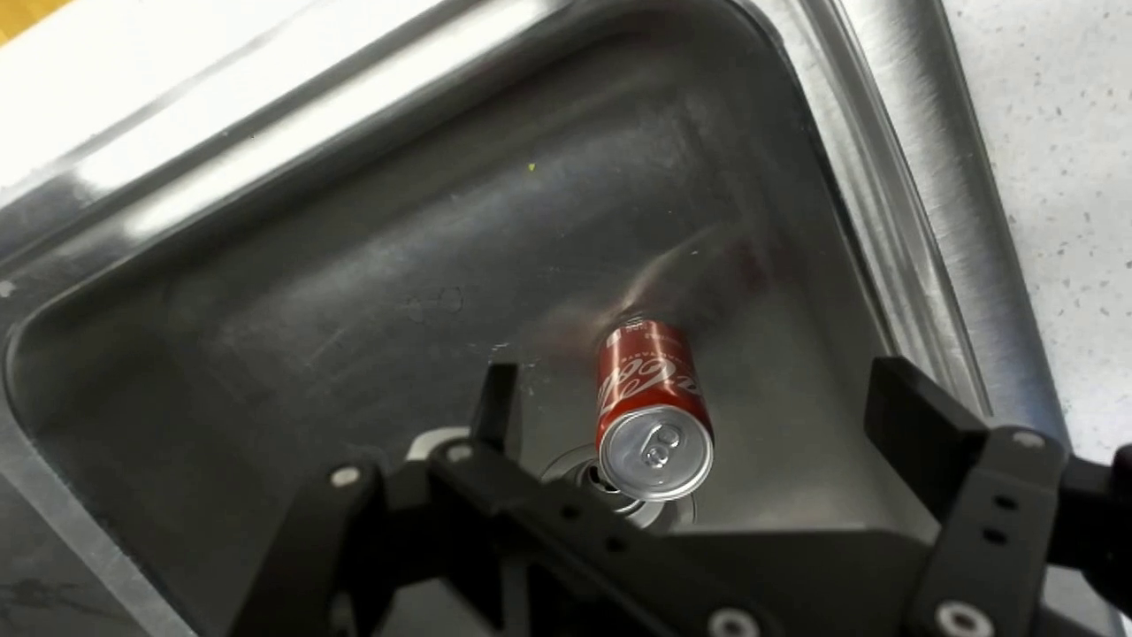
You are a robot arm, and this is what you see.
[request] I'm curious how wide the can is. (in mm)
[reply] 54 millimeters
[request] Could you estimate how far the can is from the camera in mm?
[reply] 319 millimeters
